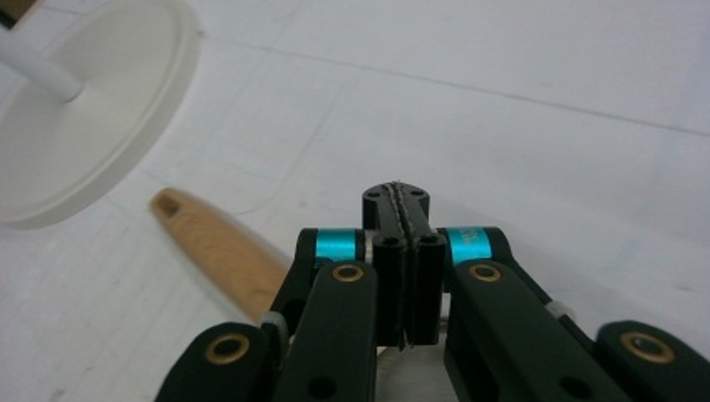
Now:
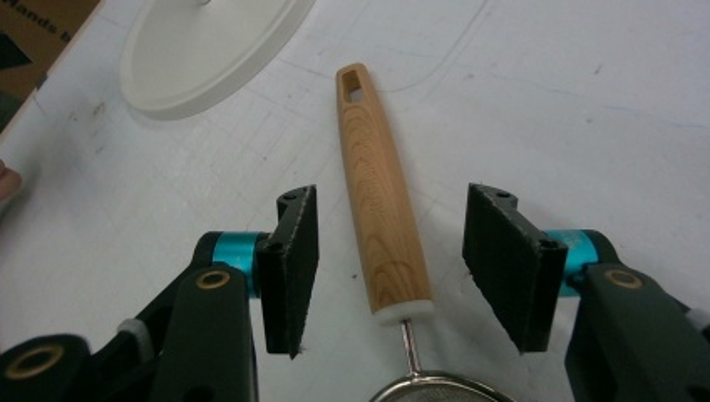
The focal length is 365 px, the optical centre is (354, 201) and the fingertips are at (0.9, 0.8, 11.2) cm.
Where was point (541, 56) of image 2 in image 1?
[362, 188]
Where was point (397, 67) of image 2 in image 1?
[243, 188]
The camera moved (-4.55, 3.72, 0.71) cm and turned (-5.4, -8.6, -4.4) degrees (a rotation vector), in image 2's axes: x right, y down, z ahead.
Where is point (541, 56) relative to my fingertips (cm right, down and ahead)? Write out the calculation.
In image 1: (362, 188)
Lens distortion: small
Without the rotation = (362, 188) rotated by (5.4, 8.6, 4.4) degrees = (420, 156)
Disparity in x = 420 - 541 = -121 px
Pixels from centre = 420 - 354 = 66 px
Depth = (focal length * move right - pixels from centre * move ahead) / disparity = (365 * (-4.55) - 66 * 0.71) / (-121) = (-1660.75 - 46.86) / (-121) = -1707.61 / (-121) = 14.1 cm
Right of the camera = (x - centre x) * depth / focal length = (541 - 354) * 14.1 / 365 = 7.2 cm
Down from the camera = (y - centre y) * depth / focal length = (56 - 201) * 14.1 / 365 = -5.6 cm
Offset = (right, down, depth) - fingertips = (7.2, -5.6, 14.1) - (0.9, 0.8, 11.2) = (6.3, -6.4, 2.9) cm
Between the fingers? no
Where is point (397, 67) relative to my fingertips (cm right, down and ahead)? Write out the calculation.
In image 1: (243, 188)
Lens distortion: small
Without the rotation = (243, 188) rotated by (5.4, 8.6, 4.4) degrees = (303, 148)
Disparity in x = 303 - 397 = -94 px
Pixels from centre = 303 - 354 = -51 px
Depth = (focal length * move right - pixels from centre * move ahead) / disparity = (365 * (-4.55) - (-51) * 0.71) / (-94) = (-1660.75 - (-36.21)) / (-94) = -1624.54 / (-94) = 17.3 cm
Right of the camera = (x - centre x) * depth / focal length = (397 - 354) * 17.3 / 365 = 2.0 cm
Down from the camera = (y - centre y) * depth / focal length = (67 - 201) * 17.3 / 365 = -6.4 cm
Offset = (right, down, depth) - fingertips = (2.0, -6.4, 17.3) - (0.9, 0.8, 11.2) = (1.1, -7.2, 6.1) cm
Between the fingers? no
